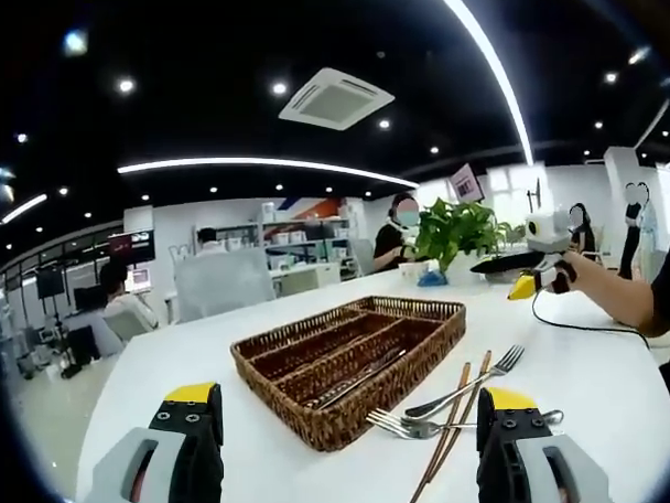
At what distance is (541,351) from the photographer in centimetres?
21.4

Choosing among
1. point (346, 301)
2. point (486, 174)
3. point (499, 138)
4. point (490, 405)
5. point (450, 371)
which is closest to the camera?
point (490, 405)

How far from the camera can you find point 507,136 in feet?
9.157

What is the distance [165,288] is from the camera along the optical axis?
3.385 m

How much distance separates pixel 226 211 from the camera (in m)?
4.439

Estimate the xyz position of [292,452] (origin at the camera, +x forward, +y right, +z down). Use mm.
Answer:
(151, -44, 180)

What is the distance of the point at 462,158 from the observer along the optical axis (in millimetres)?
3789

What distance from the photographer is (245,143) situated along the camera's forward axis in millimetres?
2966

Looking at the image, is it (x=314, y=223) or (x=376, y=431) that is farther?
(x=314, y=223)

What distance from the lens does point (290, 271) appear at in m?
3.030

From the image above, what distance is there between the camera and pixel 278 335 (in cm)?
39.0

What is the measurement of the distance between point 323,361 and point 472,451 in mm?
195

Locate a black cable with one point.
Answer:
(583, 328)

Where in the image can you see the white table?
(152,365)

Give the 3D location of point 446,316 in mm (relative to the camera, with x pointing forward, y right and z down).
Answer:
(397, 213, 120)

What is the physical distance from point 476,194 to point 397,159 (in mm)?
2774

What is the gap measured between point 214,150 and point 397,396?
3.653 meters

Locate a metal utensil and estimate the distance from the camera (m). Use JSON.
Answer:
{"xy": [361, 374], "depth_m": 0.279}

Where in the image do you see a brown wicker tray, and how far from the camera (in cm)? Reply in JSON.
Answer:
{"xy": [317, 415], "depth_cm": 15.2}

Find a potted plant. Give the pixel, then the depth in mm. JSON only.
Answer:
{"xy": [455, 233], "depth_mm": 681}

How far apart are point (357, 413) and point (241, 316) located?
2.215ft
